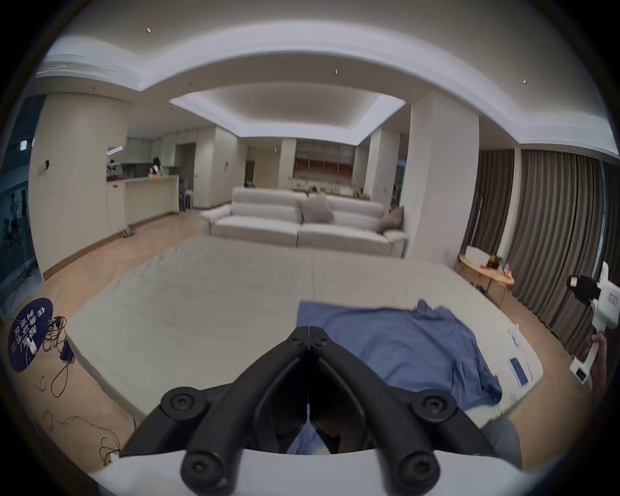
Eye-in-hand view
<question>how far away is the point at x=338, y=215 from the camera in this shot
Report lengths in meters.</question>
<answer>2.572 m.</answer>
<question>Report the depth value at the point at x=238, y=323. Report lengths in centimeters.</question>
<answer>51.4 cm.</answer>
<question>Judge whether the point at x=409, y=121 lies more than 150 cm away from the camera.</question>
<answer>Yes.</answer>
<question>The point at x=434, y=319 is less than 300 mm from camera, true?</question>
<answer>No.</answer>
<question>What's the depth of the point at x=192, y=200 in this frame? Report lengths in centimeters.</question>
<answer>445.8 cm.</answer>
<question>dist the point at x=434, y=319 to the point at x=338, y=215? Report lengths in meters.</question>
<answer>2.132 m.</answer>
